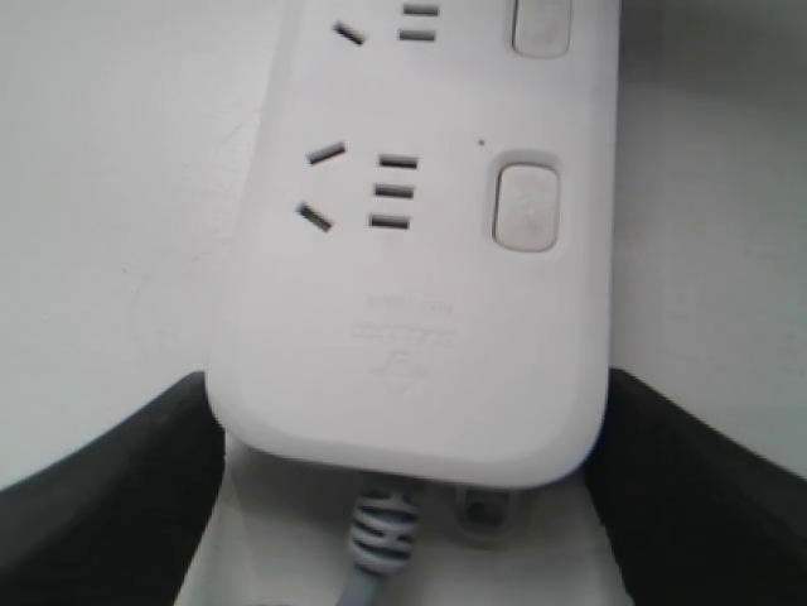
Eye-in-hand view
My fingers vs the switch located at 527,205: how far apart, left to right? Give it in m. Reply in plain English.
Close to 0.020 meters to the right.
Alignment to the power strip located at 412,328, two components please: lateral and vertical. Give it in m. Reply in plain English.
0.000 meters to the right and 0.028 meters up to line up with the power strip.
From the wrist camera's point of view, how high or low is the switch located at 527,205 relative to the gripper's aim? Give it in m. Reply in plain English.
0.045 meters up.
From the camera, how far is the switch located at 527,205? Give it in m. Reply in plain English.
Roughly 0.108 meters from the viewpoint.
